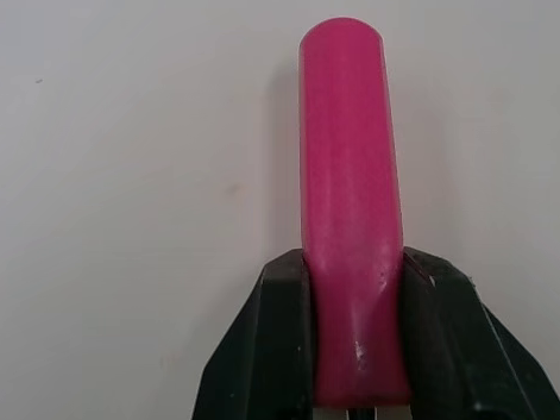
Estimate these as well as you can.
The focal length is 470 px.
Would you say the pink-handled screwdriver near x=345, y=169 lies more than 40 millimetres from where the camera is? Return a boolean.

True

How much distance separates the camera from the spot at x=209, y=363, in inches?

2.6 inches

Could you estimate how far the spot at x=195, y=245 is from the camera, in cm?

10.7 centimetres

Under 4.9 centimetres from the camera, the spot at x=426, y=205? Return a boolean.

False

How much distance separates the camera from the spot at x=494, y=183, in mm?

113 millimetres

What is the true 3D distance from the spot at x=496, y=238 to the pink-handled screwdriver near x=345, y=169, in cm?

4.2 centimetres

